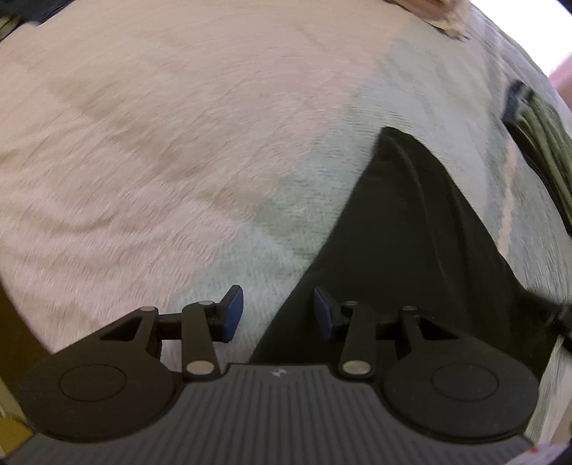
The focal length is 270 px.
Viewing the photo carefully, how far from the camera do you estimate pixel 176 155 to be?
222mm

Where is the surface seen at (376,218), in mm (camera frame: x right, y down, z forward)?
(77, -12, 209)

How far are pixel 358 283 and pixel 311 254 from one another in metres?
0.046

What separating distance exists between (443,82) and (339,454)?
52.5 cm

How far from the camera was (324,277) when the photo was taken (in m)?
0.185

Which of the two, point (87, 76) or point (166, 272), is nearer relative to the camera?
point (166, 272)

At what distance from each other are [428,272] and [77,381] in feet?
0.741

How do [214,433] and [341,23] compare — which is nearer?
[214,433]

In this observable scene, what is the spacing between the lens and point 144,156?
21.7 cm

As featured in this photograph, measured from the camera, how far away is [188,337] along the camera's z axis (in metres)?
0.078

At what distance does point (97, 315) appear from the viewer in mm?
171

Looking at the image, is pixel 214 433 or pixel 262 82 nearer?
pixel 214 433

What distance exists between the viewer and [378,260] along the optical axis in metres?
0.193

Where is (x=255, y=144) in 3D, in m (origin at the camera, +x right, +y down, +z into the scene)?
(-0.025, -0.081, 0.235)

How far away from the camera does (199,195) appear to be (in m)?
0.214

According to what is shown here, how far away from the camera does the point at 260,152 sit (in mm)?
233

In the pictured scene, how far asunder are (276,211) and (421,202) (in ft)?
0.428
